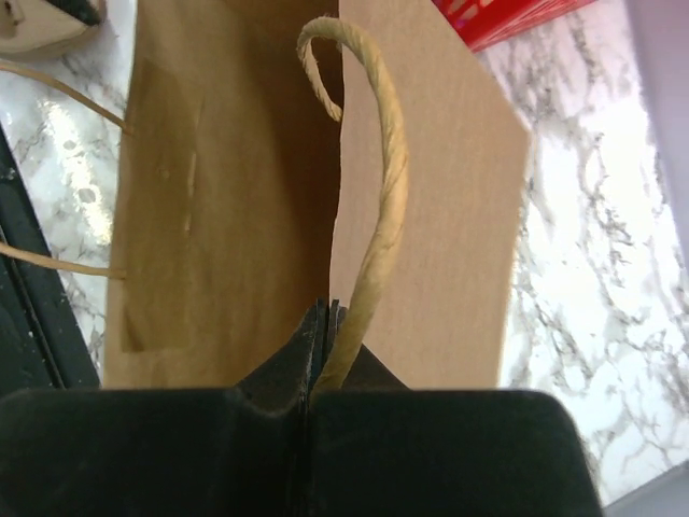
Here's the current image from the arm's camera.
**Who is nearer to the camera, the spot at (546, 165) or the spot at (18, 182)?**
The spot at (18, 182)

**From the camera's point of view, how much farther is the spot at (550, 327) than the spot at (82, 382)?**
12.5 centimeters

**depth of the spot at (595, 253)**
53.1 centimeters

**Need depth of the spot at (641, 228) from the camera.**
54.8 centimeters

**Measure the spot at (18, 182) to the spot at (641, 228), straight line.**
70.1 centimeters

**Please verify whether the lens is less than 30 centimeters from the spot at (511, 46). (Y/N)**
N

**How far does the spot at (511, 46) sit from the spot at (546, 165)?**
14.5 centimeters

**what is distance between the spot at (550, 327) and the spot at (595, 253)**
11.3 centimeters

